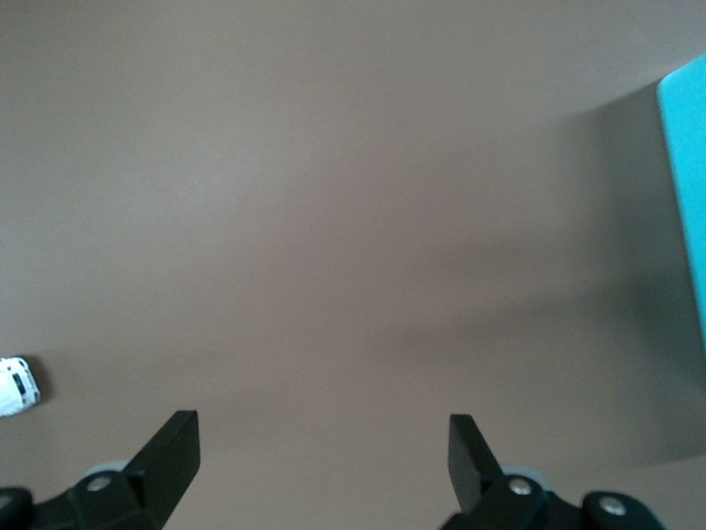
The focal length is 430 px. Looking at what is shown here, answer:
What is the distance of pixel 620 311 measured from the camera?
0.38 meters

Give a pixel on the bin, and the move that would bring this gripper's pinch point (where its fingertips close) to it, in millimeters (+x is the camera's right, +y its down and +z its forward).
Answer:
(686,187), offset (281, -125, 181)

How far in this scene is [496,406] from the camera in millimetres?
405

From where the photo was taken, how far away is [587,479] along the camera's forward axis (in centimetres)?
41.2

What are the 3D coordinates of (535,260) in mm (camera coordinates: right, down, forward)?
(161, -6, 380)

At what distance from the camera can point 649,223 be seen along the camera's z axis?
369mm

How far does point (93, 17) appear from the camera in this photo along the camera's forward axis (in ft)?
1.21

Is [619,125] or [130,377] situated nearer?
[619,125]

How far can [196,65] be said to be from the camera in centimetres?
37.0

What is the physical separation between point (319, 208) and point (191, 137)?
0.13 meters

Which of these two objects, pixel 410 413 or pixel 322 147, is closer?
pixel 322 147

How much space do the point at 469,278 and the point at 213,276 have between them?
237 mm

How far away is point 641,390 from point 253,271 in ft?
1.24

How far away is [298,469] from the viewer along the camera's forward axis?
428 mm

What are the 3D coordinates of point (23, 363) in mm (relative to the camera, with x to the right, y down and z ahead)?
(-322, 94, 411)

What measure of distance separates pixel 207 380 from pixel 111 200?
7.61 inches

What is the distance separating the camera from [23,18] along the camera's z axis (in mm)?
373
